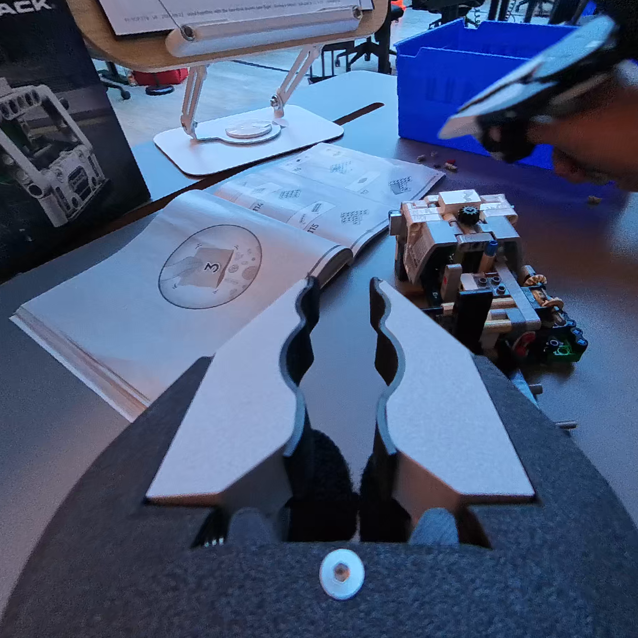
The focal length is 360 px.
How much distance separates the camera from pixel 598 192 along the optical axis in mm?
360

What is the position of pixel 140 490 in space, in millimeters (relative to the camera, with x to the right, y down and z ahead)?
(-31, 30, 67)

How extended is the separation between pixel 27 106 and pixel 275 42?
0.228 meters

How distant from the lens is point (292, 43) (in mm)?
383

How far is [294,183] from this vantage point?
0.394 metres

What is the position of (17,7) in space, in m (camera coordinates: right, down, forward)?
(-0.204, -0.214, 0.269)

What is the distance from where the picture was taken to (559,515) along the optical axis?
0.187 feet

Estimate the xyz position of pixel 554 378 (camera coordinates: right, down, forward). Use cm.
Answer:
(14.7, 3.7, 21.1)

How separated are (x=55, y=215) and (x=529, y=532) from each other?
396 mm

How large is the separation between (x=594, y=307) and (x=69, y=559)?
0.311 m

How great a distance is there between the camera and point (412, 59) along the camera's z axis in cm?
40.9

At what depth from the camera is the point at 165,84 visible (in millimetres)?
3416

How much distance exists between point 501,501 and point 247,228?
0.287 meters

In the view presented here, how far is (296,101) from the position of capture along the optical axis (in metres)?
0.612

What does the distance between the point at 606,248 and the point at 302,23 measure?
357 millimetres

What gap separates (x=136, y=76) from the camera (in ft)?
11.429

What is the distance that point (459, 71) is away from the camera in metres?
0.386

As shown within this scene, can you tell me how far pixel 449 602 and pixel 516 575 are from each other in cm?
1.0
